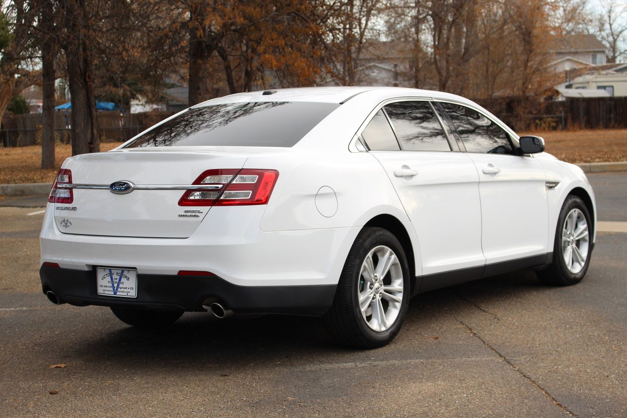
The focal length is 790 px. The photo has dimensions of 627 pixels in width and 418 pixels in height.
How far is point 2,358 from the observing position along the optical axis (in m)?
4.86

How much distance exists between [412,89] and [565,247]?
2.09 meters

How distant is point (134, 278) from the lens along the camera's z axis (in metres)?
4.39

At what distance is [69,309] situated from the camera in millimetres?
6234

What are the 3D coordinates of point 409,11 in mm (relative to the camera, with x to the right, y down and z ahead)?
(4186, -8600, 34594)

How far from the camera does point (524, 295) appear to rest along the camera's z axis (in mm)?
6531

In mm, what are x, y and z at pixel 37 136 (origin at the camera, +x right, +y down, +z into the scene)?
(-14401, -3780, 41406)

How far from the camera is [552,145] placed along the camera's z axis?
2795cm

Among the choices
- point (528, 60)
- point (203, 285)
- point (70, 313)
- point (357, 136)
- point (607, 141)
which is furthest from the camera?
point (528, 60)

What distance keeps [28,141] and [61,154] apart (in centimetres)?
1217

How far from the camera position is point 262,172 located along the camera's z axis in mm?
4297

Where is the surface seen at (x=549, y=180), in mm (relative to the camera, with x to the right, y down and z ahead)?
(1936, -232, 6523)

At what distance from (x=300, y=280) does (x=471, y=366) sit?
110cm

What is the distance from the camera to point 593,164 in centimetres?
1892

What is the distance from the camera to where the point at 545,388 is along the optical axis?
410 centimetres

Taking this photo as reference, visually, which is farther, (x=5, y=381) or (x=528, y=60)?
(x=528, y=60)

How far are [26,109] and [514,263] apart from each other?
159 ft

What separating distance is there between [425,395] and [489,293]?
2.84 metres

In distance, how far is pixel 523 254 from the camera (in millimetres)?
6184

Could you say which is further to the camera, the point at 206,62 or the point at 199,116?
the point at 206,62

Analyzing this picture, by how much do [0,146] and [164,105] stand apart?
2136cm

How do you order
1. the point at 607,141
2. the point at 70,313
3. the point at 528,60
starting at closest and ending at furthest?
the point at 70,313
the point at 607,141
the point at 528,60

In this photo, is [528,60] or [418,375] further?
[528,60]
